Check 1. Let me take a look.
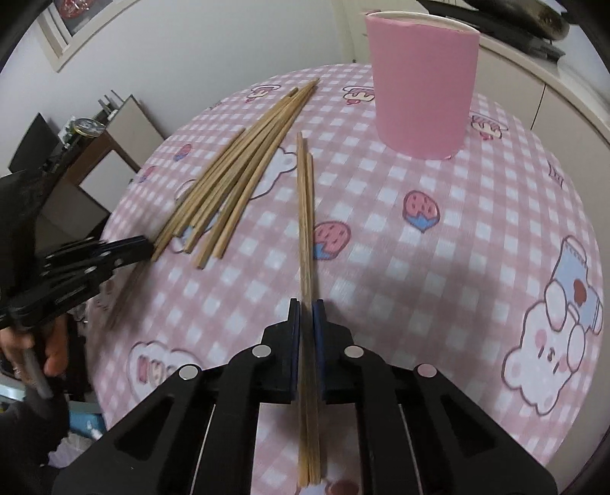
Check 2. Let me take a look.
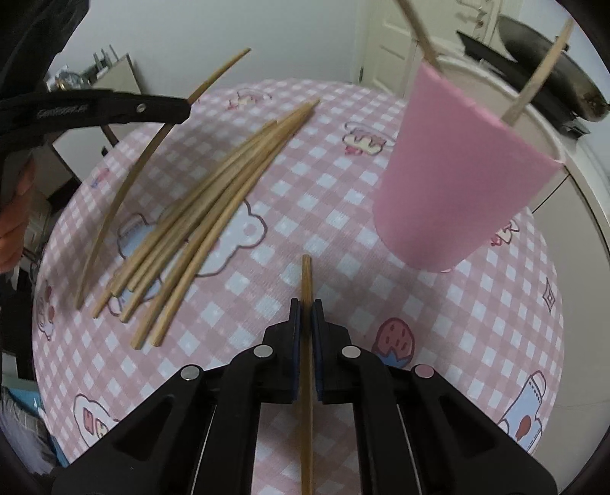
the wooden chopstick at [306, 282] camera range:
0.131 metres
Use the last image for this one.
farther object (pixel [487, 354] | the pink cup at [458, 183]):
pixel [487, 354]
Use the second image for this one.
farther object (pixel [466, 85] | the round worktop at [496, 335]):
the round worktop at [496, 335]
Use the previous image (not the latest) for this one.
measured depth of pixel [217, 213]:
0.185 metres
